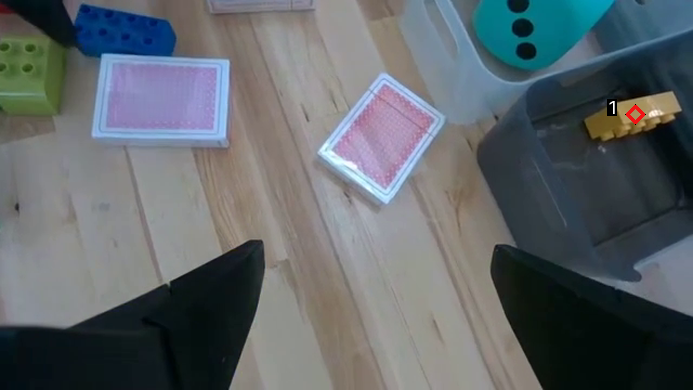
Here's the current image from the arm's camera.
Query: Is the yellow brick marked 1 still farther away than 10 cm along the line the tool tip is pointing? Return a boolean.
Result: True
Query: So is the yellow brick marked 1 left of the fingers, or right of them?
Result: right
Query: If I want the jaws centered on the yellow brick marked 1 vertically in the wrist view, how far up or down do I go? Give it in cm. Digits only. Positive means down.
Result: -1.7
